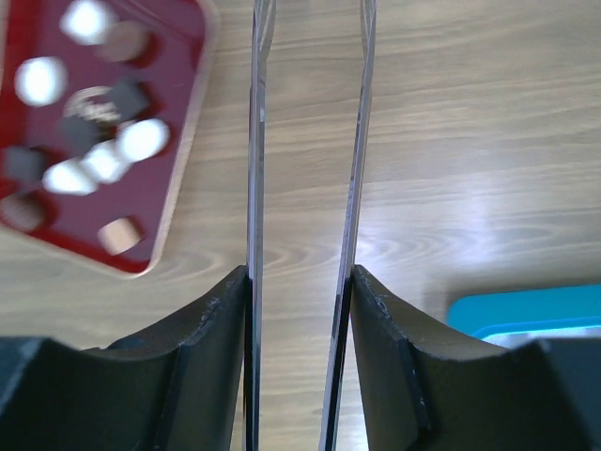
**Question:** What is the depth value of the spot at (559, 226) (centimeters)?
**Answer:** 29.7

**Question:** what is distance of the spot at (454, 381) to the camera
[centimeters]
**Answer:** 4.8

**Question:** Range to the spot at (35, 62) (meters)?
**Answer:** 0.293

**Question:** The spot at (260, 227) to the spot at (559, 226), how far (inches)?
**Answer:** 9.8

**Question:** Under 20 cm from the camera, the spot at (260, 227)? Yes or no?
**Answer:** No.

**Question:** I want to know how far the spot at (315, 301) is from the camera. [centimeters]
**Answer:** 33.4

